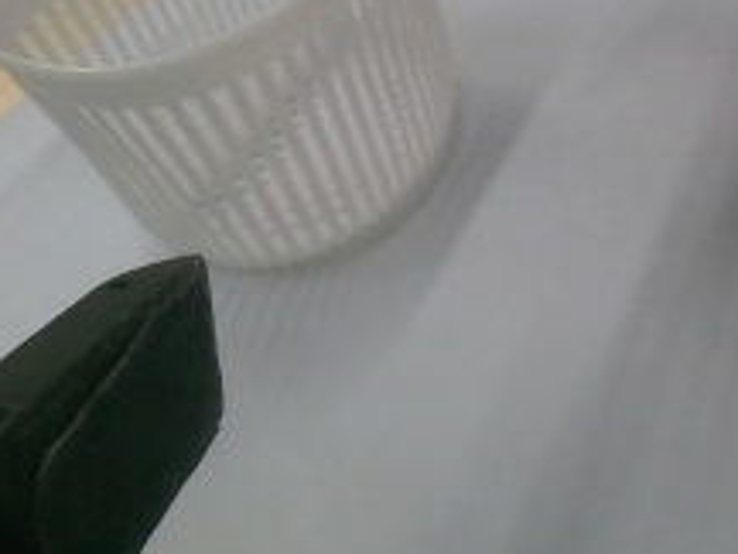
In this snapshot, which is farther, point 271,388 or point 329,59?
point 271,388

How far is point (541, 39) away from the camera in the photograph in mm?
292

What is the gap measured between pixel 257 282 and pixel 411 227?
2.11 inches

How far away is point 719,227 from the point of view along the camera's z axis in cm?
22.0

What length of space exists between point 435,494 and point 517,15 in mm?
204

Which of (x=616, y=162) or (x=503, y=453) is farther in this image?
(x=616, y=162)

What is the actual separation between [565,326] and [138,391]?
15.8 centimetres

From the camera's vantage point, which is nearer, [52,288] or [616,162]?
[616,162]

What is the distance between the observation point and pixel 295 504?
0.20 m

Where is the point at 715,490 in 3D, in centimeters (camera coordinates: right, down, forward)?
(8.7, 5.4, 17.8)

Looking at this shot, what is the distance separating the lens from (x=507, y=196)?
0.813 feet

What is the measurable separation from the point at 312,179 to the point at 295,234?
22mm

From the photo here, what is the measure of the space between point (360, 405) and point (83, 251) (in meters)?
0.12

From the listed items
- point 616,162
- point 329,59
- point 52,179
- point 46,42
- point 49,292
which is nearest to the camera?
point 329,59

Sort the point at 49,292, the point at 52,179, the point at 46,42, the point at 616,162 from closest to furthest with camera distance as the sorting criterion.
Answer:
the point at 46,42
the point at 616,162
the point at 49,292
the point at 52,179

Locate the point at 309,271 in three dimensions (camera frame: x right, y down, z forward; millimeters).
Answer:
(-19, -2, 250)

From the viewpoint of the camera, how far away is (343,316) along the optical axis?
9.29 inches

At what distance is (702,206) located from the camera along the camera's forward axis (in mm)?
226

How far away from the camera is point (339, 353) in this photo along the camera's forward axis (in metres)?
0.23

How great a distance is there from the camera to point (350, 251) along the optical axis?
25.0cm

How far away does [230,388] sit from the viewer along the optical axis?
0.23 metres

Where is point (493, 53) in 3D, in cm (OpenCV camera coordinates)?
(5.1, -9.1, 29.3)

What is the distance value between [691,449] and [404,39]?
5.51 inches
